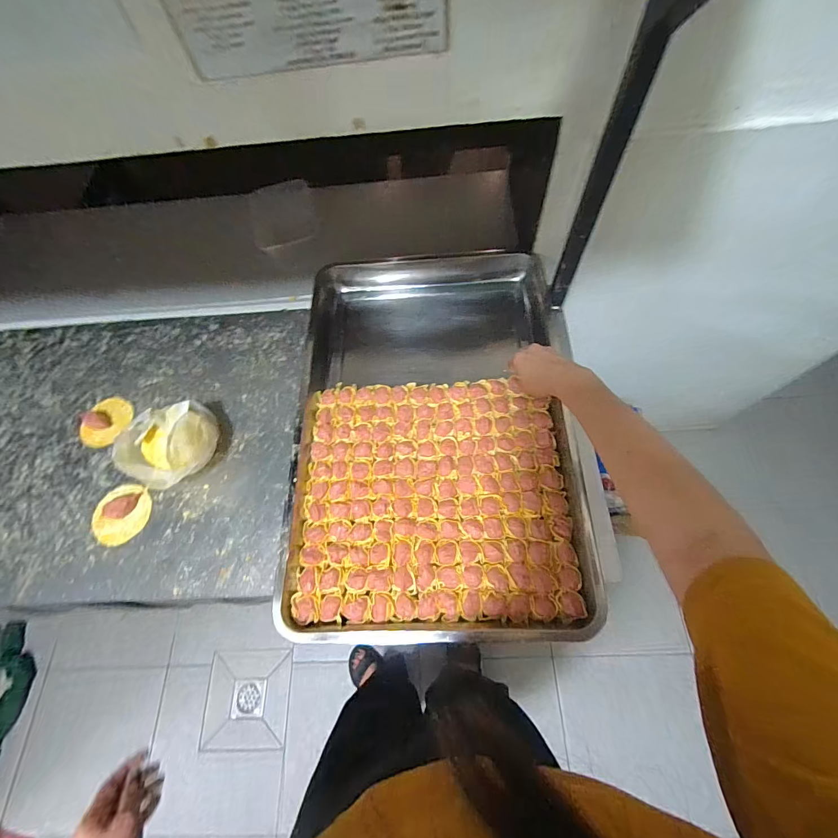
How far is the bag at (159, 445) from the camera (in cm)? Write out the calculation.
Edges: (113, 445), (218, 445)
Real size ≈ 15.3 cm
Size in pixels = 218 - 113 = 105 px
Focal length ≈ 390 px
Depth = focal length × real size / size in pixels = 390 × 15.3 / 105 = 56.8 cm
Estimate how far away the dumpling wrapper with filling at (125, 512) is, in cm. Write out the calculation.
Edges: (120, 485), (120, 546)
Real size ≈ 9.0 cm
Size in pixels = 546 - 485 = 61 px
Depth = focal length × real size / size in pixels = 390 × 9.0 / 61 = 57.5 cm
